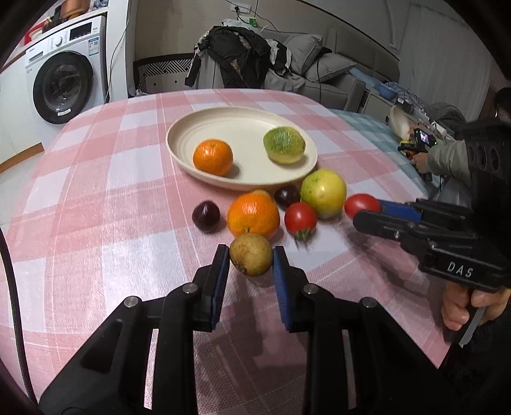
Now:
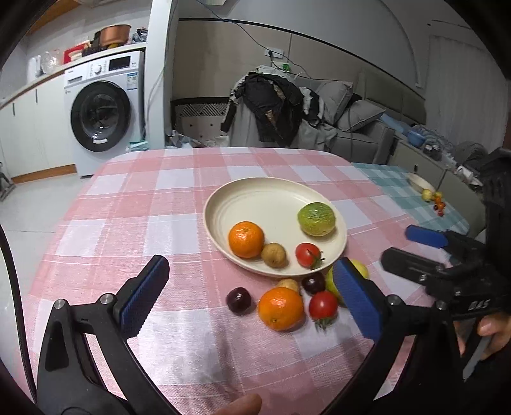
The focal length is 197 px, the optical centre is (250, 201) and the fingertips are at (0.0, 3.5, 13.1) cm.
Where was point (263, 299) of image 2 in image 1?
[233, 206]
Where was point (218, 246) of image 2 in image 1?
[183, 165]
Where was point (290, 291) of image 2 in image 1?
[262, 197]
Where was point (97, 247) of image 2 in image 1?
[62, 194]
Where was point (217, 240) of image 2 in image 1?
[181, 160]
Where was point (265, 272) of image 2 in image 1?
[234, 183]
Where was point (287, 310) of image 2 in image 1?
[260, 215]
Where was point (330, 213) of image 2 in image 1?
[298, 136]
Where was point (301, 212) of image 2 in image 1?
[269, 132]
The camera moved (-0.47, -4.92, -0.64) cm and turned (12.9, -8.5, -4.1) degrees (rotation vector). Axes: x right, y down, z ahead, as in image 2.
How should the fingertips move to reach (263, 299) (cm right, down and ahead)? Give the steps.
Same point in image 1: (233, 206)
Lens distortion: too large to triangulate
Estimated depth ≈ 18.3 cm
Right of the camera ≈ 1.4 cm
Down from the camera ≈ 10.1 cm
From the fingertips = (right, down, depth) - fingertips = (1.4, 10.1, 18.3) - (0.0, 3.5, 13.1) = (1.4, 6.6, 5.2) cm
Is that point where the fingertips would close? no
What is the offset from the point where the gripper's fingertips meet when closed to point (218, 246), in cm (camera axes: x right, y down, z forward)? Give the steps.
Same point in image 1: (183, 165)
Lens distortion: too large to triangulate
Estimated depth ≈ 22.2 cm
Right of the camera ≈ -3.8 cm
Down from the camera ≈ 5.3 cm
From the fingertips = (right, down, depth) - fingertips = (-3.8, 5.3, 22.2) - (0.0, 3.5, 13.1) = (-3.8, 1.8, 9.1) cm
Is that point where the fingertips would close? no
